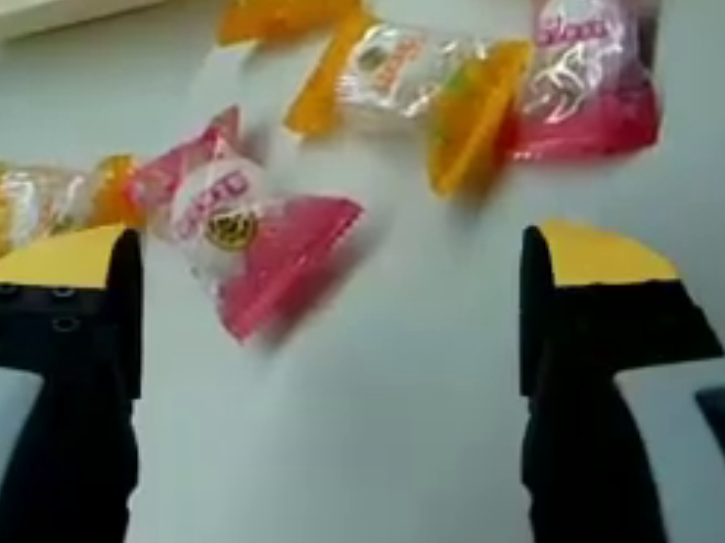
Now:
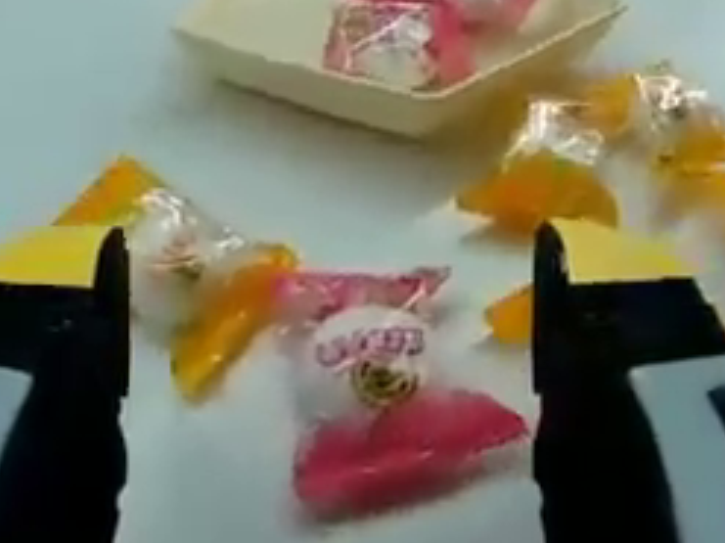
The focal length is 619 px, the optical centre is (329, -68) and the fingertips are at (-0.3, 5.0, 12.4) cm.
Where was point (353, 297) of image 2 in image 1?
[182, 168]
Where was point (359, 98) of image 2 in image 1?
out of view
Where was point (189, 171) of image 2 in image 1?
[17, 135]
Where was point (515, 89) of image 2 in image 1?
out of view
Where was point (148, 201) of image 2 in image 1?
[5, 189]
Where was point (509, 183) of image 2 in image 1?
[250, 5]
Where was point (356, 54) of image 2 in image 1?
out of view
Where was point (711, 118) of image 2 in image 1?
out of view
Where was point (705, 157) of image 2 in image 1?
out of view
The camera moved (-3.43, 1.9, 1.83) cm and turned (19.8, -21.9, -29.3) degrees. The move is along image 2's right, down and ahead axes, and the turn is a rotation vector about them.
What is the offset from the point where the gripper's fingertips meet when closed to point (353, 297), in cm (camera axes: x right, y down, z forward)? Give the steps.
Match in image 1: (182, 168)
Lens distortion: too large to triangulate
Estimated depth ~ 13.3 cm
Right of the camera ~ 0.6 cm
Down from the camera ~ 9.0 cm
Offset = (right, down, depth) - fingertips = (0.6, 9.0, 13.3) - (-0.3, 5.0, 12.4) = (0.9, 4.0, 0.9) cm
Would the fingertips close on that exact spot? no
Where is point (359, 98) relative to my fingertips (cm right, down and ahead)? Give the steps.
Match in image 1: out of view, so can't triangulate
Estimated depth ~ 20.8 cm
Right of the camera = (x - centre x) * depth / focal length = (359 - 329) * 20.8 / 619 = 1.0 cm
Down from the camera = (y - centre y) * depth / focal length = (98 - (-68)) * 20.8 / 619 = 5.6 cm
Offset = (right, down, depth) - fingertips = (1.0, 5.6, 20.8) - (-0.3, 5.0, 12.4) = (1.3, 0.6, 8.4) cm
Would the fingertips close on that exact spot? no
